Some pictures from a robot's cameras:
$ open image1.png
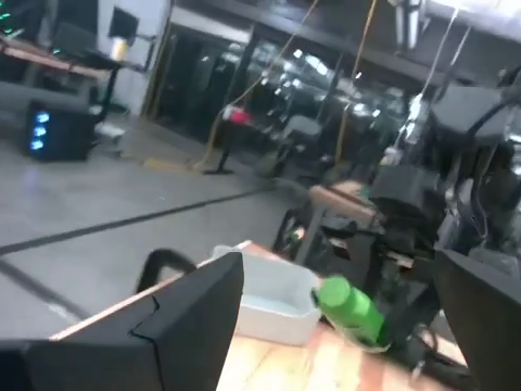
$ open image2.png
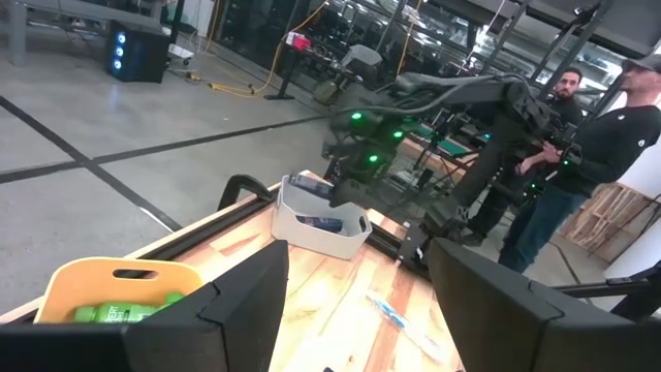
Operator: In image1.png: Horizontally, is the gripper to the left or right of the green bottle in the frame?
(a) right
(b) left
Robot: (b) left
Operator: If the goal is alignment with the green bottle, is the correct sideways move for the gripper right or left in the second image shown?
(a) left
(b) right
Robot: (a) left
